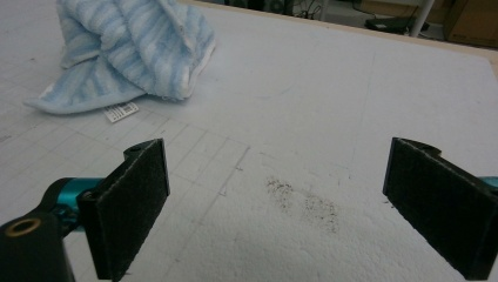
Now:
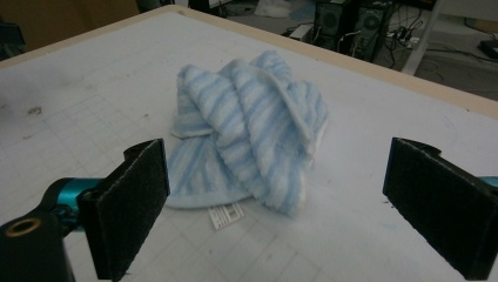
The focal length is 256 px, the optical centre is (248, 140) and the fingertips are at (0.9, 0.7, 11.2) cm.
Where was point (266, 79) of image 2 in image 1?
out of view
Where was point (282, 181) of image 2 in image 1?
[165, 66]
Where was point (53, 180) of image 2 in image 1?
out of view
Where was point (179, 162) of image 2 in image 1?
[70, 81]
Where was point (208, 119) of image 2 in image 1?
[88, 25]
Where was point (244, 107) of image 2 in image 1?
[123, 11]
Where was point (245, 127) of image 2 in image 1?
[126, 28]
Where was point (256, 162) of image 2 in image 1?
[142, 58]
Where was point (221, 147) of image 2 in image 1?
[106, 50]
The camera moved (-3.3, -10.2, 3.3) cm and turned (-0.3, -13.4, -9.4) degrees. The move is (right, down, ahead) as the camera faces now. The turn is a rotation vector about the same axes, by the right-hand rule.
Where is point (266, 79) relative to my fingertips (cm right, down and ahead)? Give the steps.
Match in image 1: out of view, so can't triangulate
Depth ≈ 22.3 cm
Right of the camera = (x - centre x) * depth / focal length = (266 - 248) * 22.3 / 256 = 1.6 cm
Down from the camera = (y - centre y) * depth / focal length = (79 - 140) * 22.3 / 256 = -5.3 cm
Offset = (right, down, depth) - fingertips = (1.6, -5.3, 22.3) - (0.9, 0.7, 11.2) = (0.7, -6.0, 11.1) cm
Would closing now pinch that exact spot? no
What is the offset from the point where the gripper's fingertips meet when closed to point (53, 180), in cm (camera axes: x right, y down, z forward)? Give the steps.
Match in image 1: out of view, so can't triangulate
Depth ≈ 24.9 cm
Right of the camera ≈ -19.2 cm
Down from the camera ≈ 3.9 cm
Offset = (right, down, depth) - fingertips = (-19.2, 3.9, 24.9) - (0.9, 0.7, 11.2) = (-20.1, 3.2, 13.7) cm
Would closing now pinch that exact spot? no
